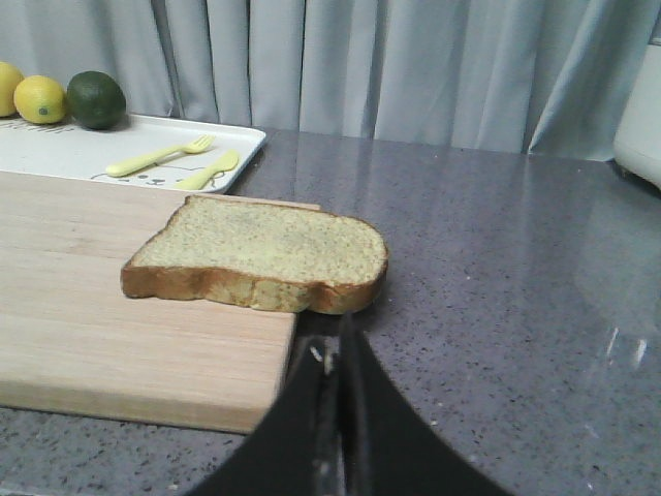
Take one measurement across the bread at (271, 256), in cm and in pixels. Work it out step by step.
Actual size ≈ 14.0 cm
Edge pixels: (144, 244), (386, 267)
Size in pixels = √((386 − 144)² + (267 − 244)²) = 243 px
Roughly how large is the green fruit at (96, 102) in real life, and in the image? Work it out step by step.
Actual size ≈ 6.9 cm
Edge pixels: (96, 71), (96, 128)
Size in pixels = 128 − 71 = 57 px
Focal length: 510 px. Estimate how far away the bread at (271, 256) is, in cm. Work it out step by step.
Depth = focal length × actual size / size in pixels = 510 × 14.0 / 243 = 29.4 cm
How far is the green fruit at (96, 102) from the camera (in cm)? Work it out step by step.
Depth = focal length × actual size / size in pixels = 510 × 6.9 / 57 = 61.7 cm
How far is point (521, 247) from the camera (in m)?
0.429
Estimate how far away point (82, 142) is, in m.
0.581
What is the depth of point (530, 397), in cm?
25.4
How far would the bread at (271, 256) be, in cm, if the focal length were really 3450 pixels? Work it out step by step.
Depth = focal length × actual size / size in pixels = 3450 × 14.0 / 243 = 198.8 cm
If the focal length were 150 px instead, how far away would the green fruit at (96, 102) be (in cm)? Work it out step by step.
Depth = focal length × actual size / size in pixels = 150 × 6.9 / 57 = 18.2 cm
